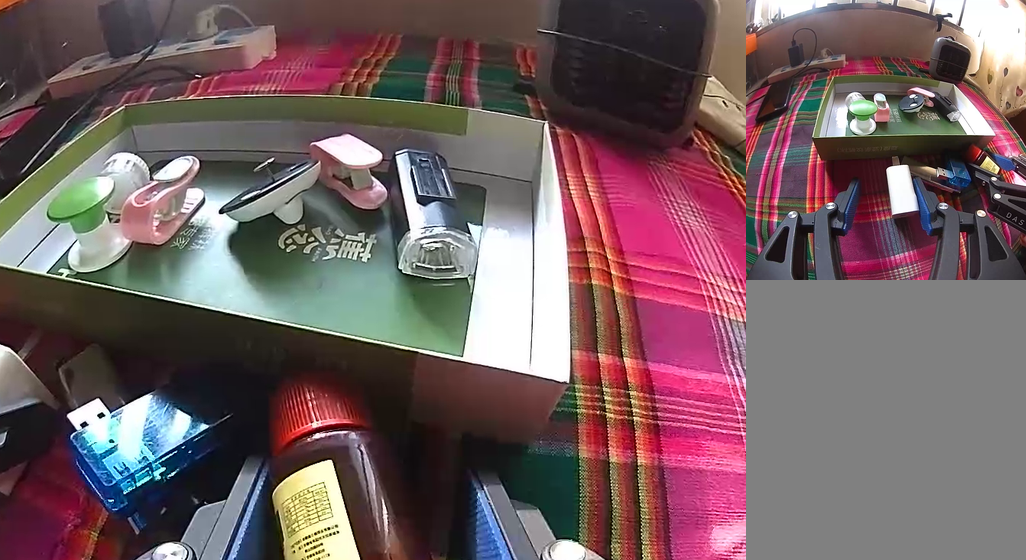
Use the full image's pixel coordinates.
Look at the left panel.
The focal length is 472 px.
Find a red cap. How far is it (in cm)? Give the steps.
Pixel: (319, 412)
Edges: (270, 419), (356, 395)
Size in the image = √((356 - 270)² + (419 - 395)²) = 89 px
Actual size ≈ 2.2 cm
Depth = focal length · actual size / size in the image = 472 · 2.2 / 89 = 11.7 cm
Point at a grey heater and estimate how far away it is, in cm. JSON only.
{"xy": [627, 39], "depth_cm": 20.9}
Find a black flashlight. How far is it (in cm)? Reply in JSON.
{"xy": [432, 207], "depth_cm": 16.6}
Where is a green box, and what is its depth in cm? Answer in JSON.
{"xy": [489, 383], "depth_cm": 11.1}
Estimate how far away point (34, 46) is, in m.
0.44
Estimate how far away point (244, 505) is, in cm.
9.3
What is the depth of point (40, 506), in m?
0.12
